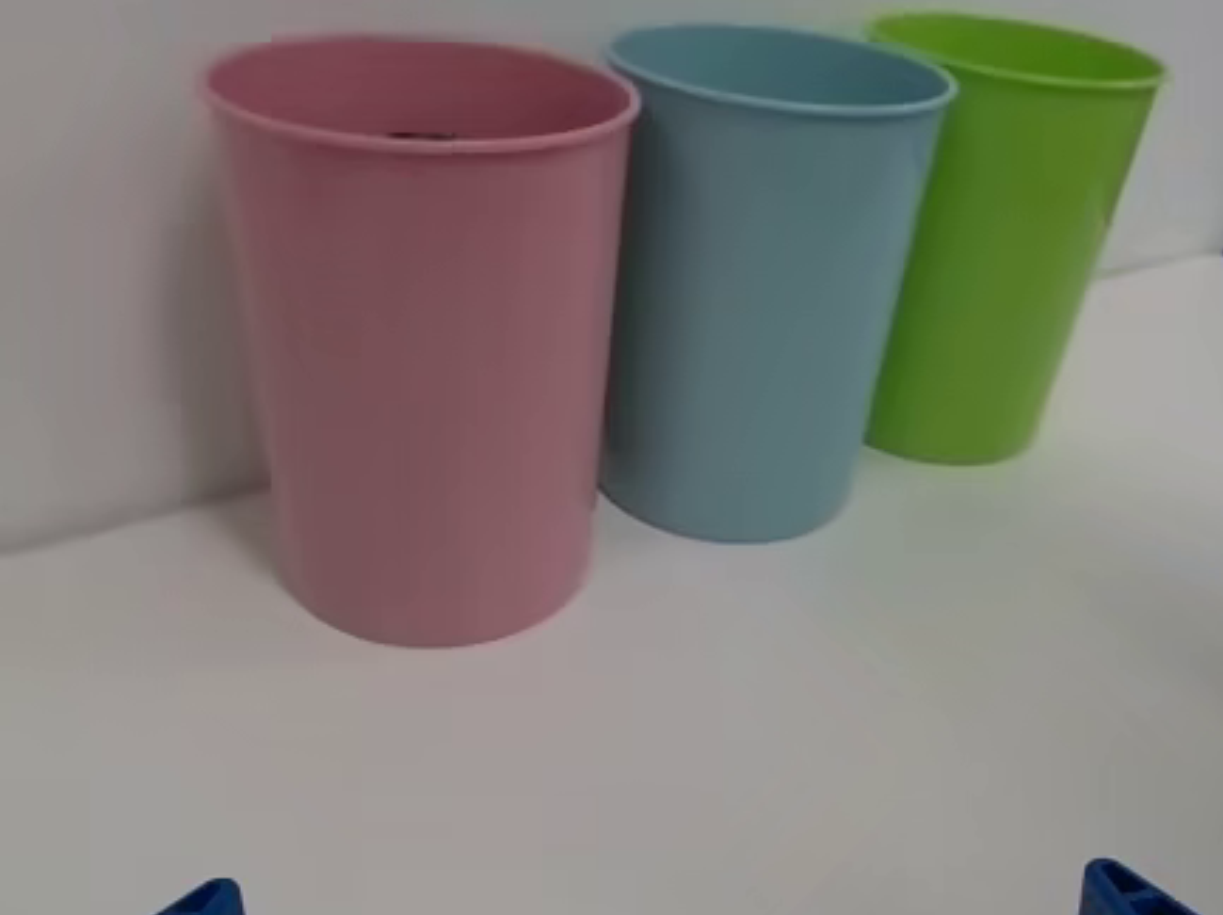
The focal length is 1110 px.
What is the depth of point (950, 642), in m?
0.540
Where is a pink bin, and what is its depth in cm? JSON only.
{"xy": [425, 280], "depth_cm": 39.4}
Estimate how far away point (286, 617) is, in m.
0.509
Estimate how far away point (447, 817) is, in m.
0.426
